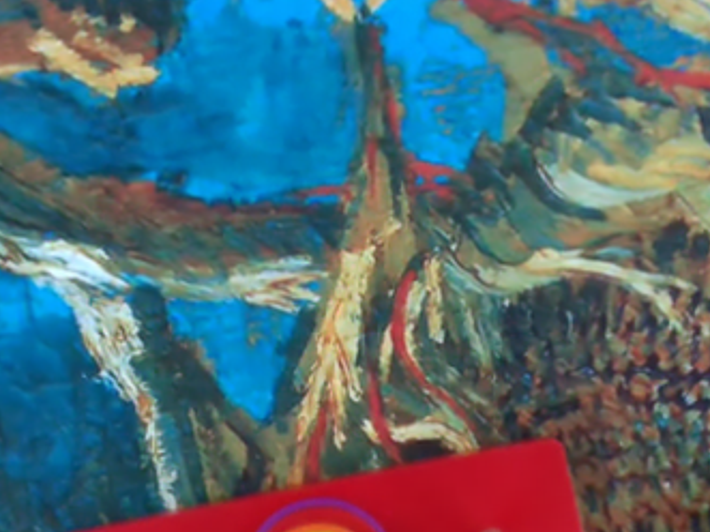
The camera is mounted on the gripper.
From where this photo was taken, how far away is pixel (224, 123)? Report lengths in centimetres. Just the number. 34.2
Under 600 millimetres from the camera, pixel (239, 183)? yes
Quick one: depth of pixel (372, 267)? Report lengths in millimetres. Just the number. 339
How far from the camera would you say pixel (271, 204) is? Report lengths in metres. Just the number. 0.340
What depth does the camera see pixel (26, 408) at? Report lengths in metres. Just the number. 0.333
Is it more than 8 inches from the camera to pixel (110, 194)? yes
